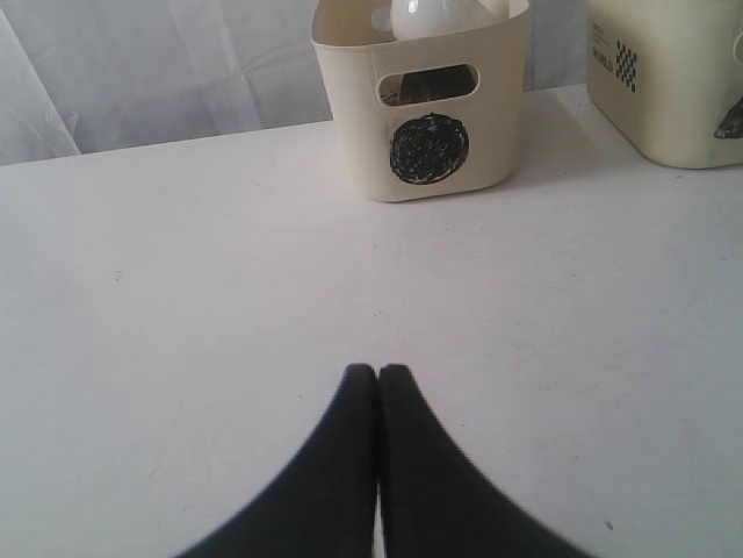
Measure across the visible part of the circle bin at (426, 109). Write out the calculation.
True size ≈ 15.8 cm
Edges: (330, 100), (521, 100)
Size in the image = 521 − 330 = 191 px
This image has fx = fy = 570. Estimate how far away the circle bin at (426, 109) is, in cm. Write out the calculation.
Distance = focal length × true size ÷ size in the image = 570 × 15.8 ÷ 191 = 47.2 cm
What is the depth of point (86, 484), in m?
0.309
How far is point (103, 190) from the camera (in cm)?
63.7
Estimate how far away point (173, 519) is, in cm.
28.5
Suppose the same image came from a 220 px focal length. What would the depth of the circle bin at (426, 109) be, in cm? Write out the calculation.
Distance = focal length × true size ÷ size in the image = 220 × 15.8 ÷ 191 = 18.2 cm
